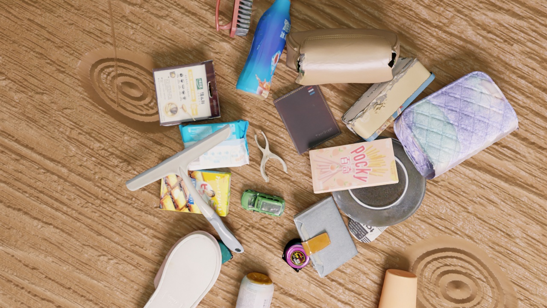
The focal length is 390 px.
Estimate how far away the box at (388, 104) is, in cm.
73.5
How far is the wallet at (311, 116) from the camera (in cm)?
78.4
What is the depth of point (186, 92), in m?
0.753
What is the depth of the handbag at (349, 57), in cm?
71.3
